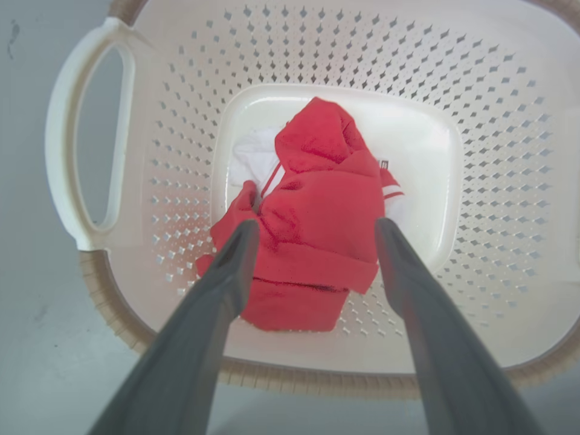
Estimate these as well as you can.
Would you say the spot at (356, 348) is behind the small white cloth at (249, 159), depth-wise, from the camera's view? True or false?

false

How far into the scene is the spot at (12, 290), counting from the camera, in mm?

Around 360 mm.

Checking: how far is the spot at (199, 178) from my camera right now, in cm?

Somewhere near 26.1 cm.

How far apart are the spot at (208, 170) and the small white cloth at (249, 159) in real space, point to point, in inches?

2.0 in or so.

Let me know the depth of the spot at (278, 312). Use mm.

Around 212 mm.

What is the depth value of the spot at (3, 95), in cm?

Close to 35.0 cm.

